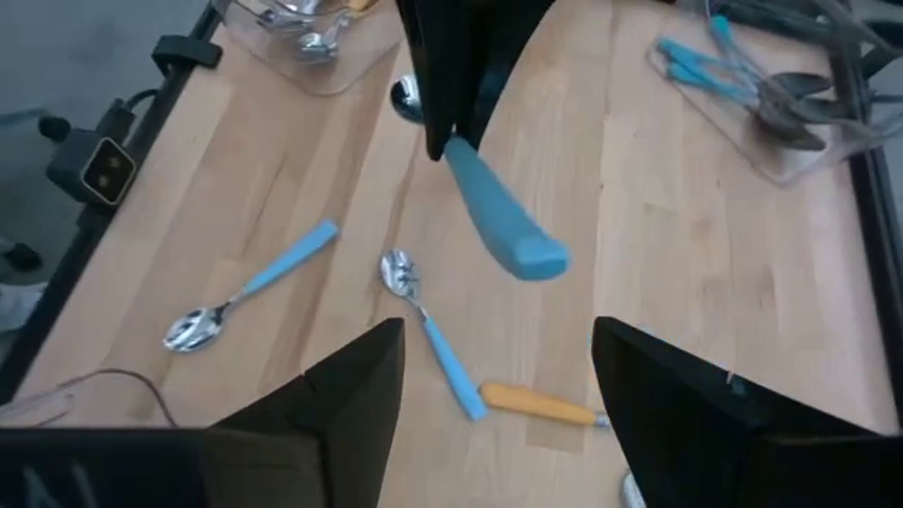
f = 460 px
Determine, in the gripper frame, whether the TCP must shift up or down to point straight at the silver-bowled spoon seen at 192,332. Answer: To aim directly at the silver-bowled spoon seen at 192,332, the end effector must shift, in its own frame, down.
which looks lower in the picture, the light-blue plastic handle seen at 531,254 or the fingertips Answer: In the picture, the fingertips appear lower than the light-blue plastic handle seen at 531,254.
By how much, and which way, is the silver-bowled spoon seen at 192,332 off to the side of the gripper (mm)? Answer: 209 mm to the left to line up with the silver-bowled spoon seen at 192,332.
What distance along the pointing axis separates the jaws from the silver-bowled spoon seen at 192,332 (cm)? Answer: Around 20.5 cm to go.
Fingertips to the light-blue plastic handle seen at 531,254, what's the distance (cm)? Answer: roughly 2.1 cm
